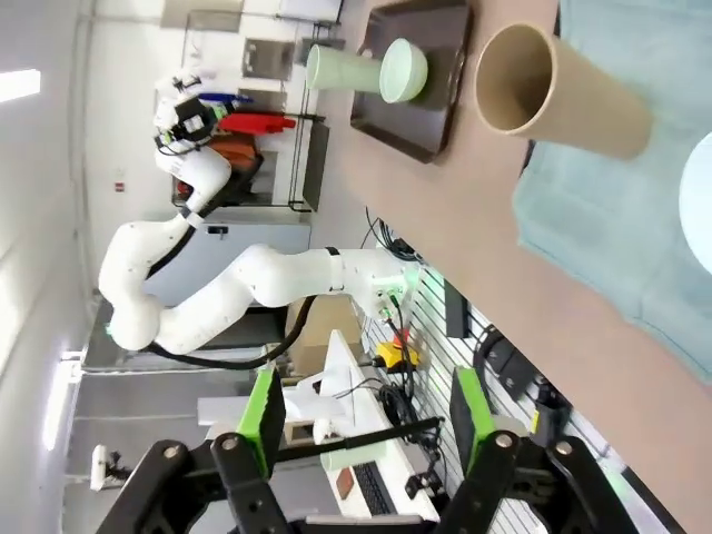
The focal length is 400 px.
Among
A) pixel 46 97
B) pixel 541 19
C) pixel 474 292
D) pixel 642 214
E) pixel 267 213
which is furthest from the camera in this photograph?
pixel 267 213

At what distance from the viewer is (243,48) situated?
3932mm

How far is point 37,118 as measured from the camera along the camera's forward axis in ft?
7.953

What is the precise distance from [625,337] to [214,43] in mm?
4760

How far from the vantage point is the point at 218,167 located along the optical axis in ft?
2.962

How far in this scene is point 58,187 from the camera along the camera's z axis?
306.2cm

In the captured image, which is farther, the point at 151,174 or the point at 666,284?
the point at 151,174

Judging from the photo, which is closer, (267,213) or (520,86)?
(520,86)

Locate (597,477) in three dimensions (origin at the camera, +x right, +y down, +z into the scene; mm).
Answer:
(60, 51, 81)

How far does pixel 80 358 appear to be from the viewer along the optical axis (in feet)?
10.769

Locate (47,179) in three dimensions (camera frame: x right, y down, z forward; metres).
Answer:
(-2.826, -0.863, 2.784)

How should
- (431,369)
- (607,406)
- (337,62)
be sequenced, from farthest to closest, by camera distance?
(431,369), (337,62), (607,406)

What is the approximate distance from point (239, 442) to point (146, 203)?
490.7cm

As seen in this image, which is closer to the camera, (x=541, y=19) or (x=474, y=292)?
(x=541, y=19)

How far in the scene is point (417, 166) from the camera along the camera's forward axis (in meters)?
0.685

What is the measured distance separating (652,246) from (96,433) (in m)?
3.748

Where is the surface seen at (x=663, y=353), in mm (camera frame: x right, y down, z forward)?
(274, 70, 289)

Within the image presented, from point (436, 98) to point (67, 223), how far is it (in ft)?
13.610

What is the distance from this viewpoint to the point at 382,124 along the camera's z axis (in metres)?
0.797

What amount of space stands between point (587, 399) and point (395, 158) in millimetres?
556

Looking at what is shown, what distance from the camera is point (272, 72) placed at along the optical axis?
4161 mm

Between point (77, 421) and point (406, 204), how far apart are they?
3562mm

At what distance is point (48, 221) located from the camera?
2859 mm
